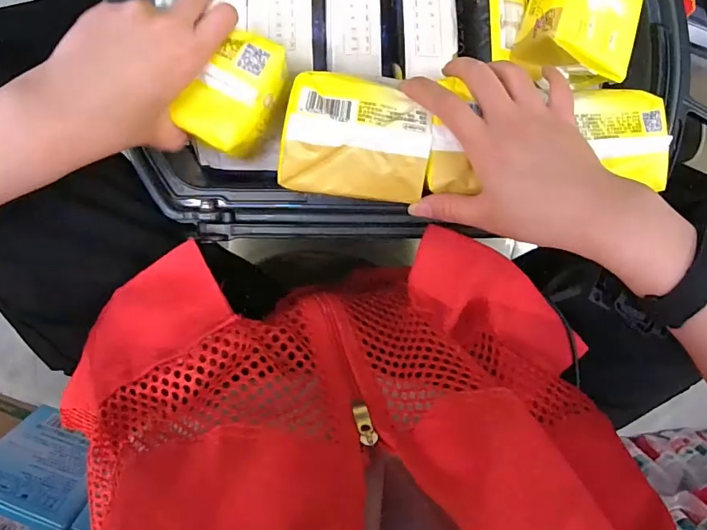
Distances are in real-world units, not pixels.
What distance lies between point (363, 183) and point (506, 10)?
24.3cm

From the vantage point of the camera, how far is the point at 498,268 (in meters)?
0.344

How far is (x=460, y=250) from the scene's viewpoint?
1.102ft

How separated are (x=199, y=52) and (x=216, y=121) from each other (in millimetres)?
43

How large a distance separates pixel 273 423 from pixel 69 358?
0.758ft

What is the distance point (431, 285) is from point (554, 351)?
4.43 inches

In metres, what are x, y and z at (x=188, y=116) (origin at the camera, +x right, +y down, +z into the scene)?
(-0.095, -0.084, 0.261)

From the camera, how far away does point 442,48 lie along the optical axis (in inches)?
15.44

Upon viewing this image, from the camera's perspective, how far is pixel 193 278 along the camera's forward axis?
0.299 metres

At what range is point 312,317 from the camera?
31.1cm

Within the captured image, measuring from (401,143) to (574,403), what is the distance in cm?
19.2

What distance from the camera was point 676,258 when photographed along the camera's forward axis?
0.217 meters

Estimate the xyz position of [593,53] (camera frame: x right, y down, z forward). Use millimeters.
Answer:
(183, -155, 314)

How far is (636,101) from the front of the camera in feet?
0.963

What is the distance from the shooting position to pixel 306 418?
23.1cm

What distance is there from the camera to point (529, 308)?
13.68 inches

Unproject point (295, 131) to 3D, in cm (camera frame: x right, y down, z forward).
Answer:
(-3.4, -7.8, 28.0)
